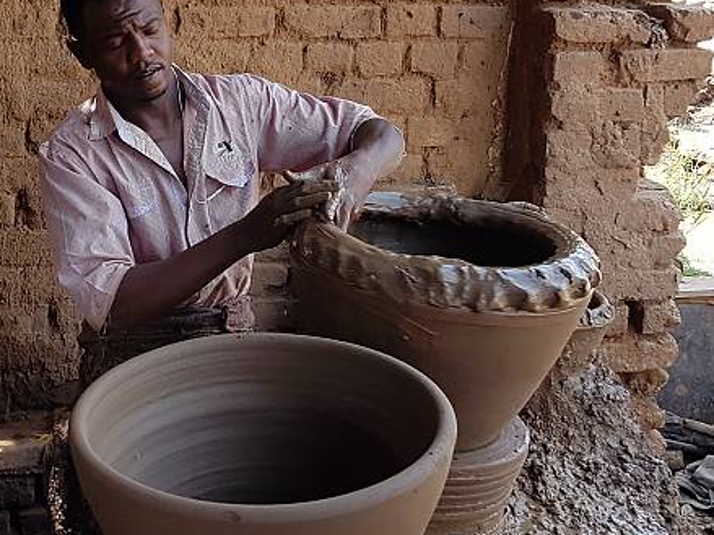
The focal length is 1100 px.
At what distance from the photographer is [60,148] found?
233 centimetres

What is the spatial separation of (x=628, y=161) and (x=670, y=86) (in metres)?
0.26

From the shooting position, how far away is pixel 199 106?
2.48 m

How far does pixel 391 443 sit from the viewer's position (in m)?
1.82

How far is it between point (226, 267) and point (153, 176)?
0.40 metres

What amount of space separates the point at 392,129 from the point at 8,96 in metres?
1.23

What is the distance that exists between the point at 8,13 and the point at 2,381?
1.14 metres

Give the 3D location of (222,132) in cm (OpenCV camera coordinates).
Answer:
(-31, -31, 251)

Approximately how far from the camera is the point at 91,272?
220 cm

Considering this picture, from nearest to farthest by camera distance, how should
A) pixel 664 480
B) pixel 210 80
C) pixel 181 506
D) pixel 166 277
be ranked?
pixel 181 506 → pixel 166 277 → pixel 210 80 → pixel 664 480

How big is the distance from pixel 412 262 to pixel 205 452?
1.64 feet

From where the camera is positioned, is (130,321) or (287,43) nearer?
(130,321)

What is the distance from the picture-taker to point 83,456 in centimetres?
153

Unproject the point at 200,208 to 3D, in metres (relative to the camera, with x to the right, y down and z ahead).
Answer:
(-0.36, -0.13, 2.49)

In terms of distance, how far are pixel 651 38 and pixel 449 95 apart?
1.99ft

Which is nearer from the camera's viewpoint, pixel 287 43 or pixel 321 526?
pixel 321 526

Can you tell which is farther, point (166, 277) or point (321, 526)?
point (166, 277)

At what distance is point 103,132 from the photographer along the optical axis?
7.78ft

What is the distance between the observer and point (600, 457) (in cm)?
325

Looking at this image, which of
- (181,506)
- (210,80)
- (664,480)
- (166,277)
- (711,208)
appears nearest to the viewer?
(181,506)

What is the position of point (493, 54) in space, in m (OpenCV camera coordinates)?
(0.42, -0.67, 3.49)

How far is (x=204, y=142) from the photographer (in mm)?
2471

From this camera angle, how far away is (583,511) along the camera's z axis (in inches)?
119
